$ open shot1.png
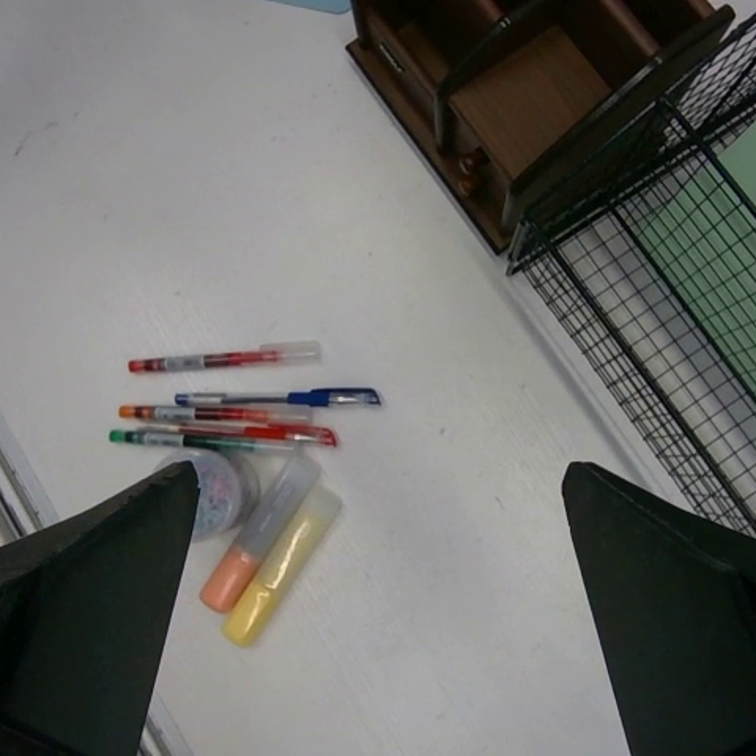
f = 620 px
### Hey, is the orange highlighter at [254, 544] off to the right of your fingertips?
no

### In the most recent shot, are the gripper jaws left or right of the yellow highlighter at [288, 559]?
right

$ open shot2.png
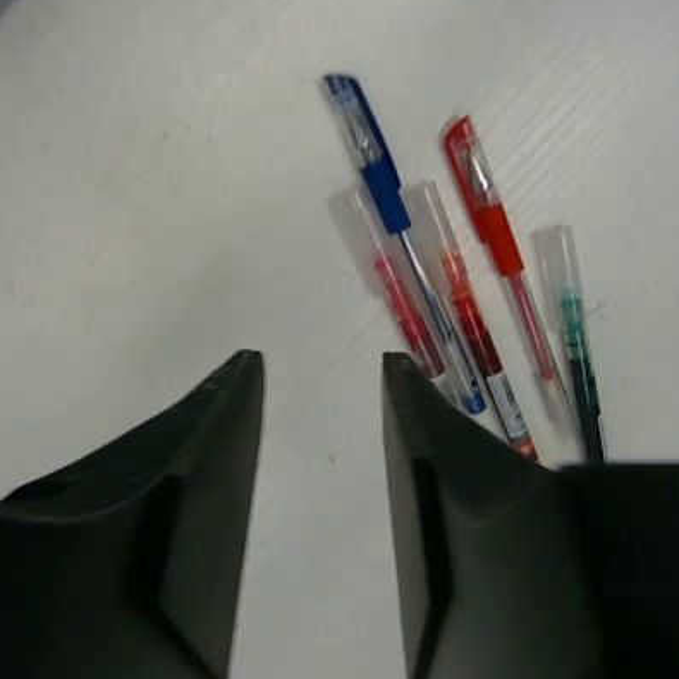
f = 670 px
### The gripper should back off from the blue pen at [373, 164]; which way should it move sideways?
left

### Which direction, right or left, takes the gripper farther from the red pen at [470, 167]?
left

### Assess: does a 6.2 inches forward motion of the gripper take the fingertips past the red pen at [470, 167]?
yes

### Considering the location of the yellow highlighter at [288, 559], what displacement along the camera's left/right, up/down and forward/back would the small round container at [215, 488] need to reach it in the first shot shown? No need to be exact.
2 inches to the right, 2 inches down and 1 inch forward

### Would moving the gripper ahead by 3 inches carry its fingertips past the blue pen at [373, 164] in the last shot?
no

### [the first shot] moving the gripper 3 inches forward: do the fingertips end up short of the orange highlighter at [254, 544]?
yes

